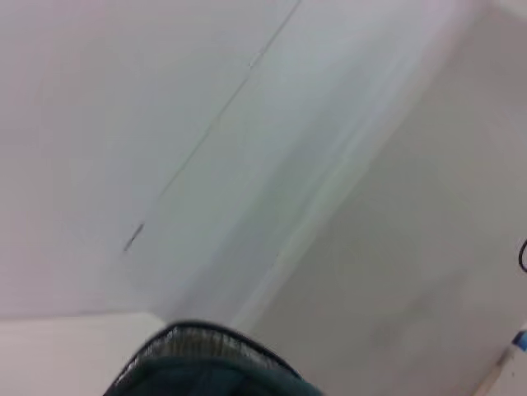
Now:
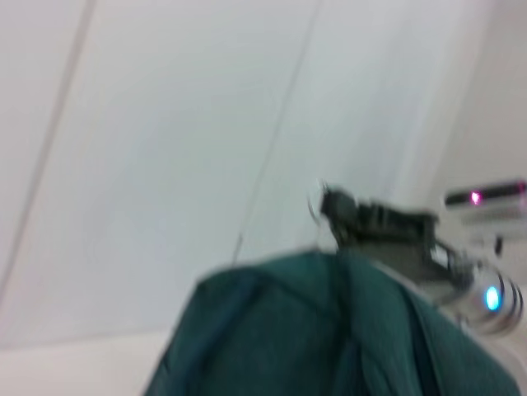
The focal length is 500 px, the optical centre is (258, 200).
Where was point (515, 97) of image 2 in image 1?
[451, 133]
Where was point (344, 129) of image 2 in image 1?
[290, 122]
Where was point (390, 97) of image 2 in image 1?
[344, 100]
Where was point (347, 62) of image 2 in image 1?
[318, 51]
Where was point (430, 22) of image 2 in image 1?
[406, 33]
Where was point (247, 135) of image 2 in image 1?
[183, 105]
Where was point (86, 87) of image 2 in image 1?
out of view
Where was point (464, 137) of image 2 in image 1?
[391, 156]
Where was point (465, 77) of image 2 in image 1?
[413, 97]
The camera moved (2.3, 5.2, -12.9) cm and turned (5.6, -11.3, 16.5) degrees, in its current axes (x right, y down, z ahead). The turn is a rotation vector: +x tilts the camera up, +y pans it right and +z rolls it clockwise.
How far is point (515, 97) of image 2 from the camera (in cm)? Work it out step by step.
Match in image 1: (451, 133)
Lens distortion: small
Without the rotation = (451, 133) rotated by (-5.6, 11.3, -16.5) degrees = (547, 106)
Shift in x = 547 − 515 = 32 px
Pixels from centre = 547 − 258 = 289 px
Depth = (focal length × move right − pixels from centre × move ahead) / shift = (500 × 2.3 − 289 × (-12.9)) / 32 = (1150 − (-3728.1)) / 32 = 4878.1 / 32 = 152.4 cm
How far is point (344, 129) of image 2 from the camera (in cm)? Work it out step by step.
Match in image 1: (290, 122)
Lens distortion: small
Without the rotation = (290, 122) rotated by (-5.6, 11.3, -16.5) degrees = (372, 149)
Shift in x = 372 − 344 = 28 px
Pixels from centre = 372 − 258 = 114 px
Depth = (focal length × move right − pixels from centre × move ahead) / shift = (500 × 2.3 − 114 × (-12.9)) / 28 = (1150 − (-1470.6)) / 28 = 2620.6 / 28 = 93.6 cm
